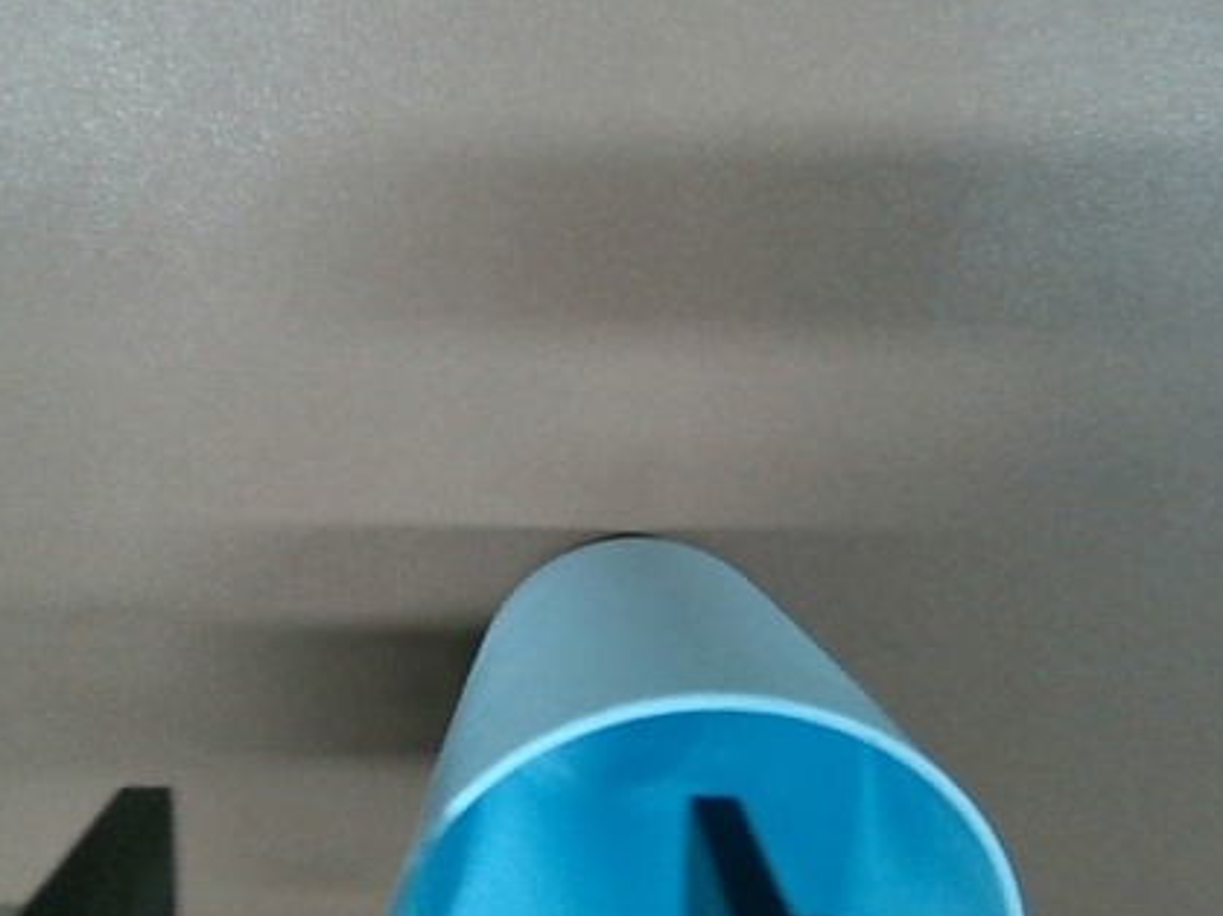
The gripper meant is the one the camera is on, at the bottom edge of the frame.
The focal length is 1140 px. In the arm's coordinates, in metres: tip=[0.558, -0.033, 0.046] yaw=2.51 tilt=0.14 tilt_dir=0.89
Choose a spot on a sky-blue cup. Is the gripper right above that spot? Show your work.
Sky-blue cup: at (637, 687)
Going straight down, the gripper lands at: (428, 877)
Offset right in the picture ≈ 0.027 m
Offset up in the picture ≈ 0.039 m
Picture right, in the arm's axes = (cos(yaw), sin(yaw)) = (cos(2.51), sin(2.51)) = (-0.807, 0.590)
Picture up, in the arm's axes = (-sin(yaw), cos(yaw)) = (-0.590, -0.807)
Move = offset right × picture right + offset up × picture up = 0.027 × (-0.807, 0.590) + 0.039 × (-0.590, -0.807) = (-0.045, -0.016) m
New position = tip + move = (0.558, -0.033) + (-0.045, -0.016) = (0.513, -0.049) m
Length of the move = √((-0.045)² + (-0.016)²) = 0.048 m
Lined up (within 0.02 m)? 0.048 ≥ 0.02, so no
